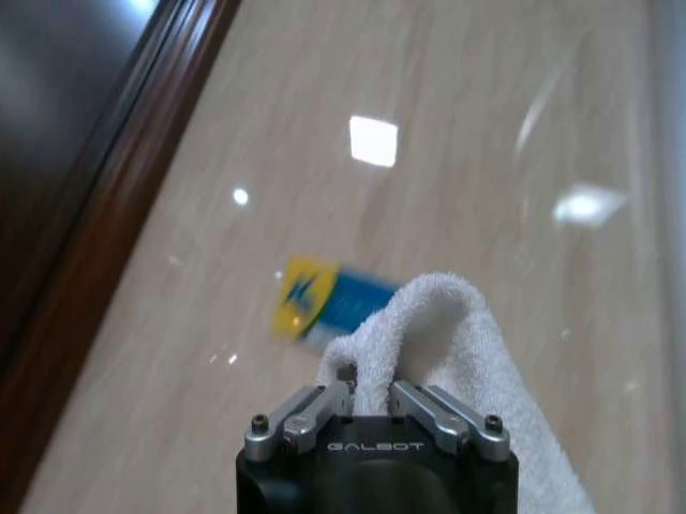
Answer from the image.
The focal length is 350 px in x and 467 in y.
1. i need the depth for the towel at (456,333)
around 19.6 cm
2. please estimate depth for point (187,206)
around 33.7 cm
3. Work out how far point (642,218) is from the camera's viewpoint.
around 32.6 cm
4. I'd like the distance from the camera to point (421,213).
around 32.8 cm
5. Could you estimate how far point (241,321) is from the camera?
around 30.2 cm
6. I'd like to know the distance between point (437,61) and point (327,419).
around 33.9 cm
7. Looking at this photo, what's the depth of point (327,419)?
around 15.0 cm
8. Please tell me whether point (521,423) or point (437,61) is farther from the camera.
point (437,61)
